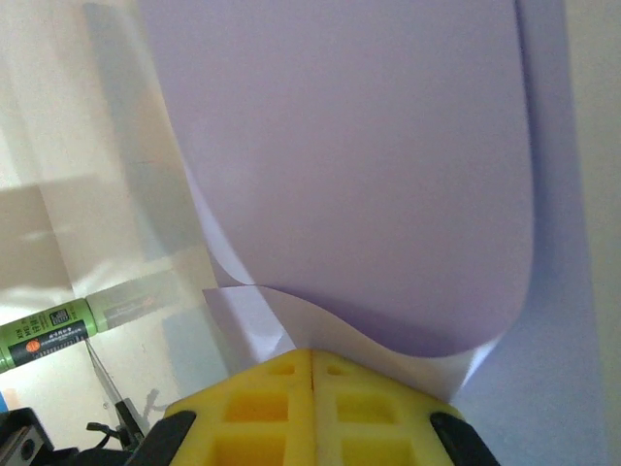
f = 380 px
- sensor-to-green marker near 53,335 distance (inches): 16.7
- straight-line distance the paper near 369,175 to the green marker near 53,335 (inches): 18.9
- point 121,330 z distance from camera (inches): 12.9
- the paper near 369,175 depth (from camera) (inches): 2.7
- estimated 3D distance, point 463,364 to point 287,60 (inches): 2.5
- farther one between point 102,190 and point 463,364: point 102,190
- point 366,230 camera distance (inches): 2.8
